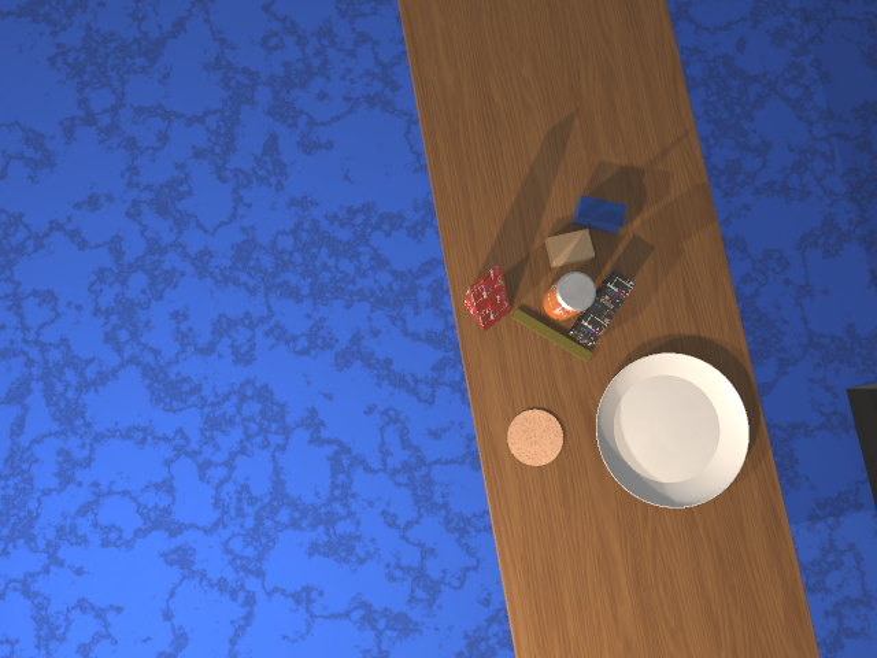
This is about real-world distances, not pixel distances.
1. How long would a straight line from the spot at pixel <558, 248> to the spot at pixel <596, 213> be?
around 9.1 cm
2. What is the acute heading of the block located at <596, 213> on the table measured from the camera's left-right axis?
around 13°
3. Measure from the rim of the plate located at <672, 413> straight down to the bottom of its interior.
around 2.4 cm
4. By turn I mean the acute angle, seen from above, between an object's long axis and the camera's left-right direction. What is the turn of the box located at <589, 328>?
around 55°
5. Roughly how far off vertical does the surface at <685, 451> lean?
around 90°
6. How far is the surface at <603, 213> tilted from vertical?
around 90°
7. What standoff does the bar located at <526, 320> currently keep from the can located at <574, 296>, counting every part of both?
around 2.0 cm
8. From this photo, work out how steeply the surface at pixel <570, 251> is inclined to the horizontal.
around 1°
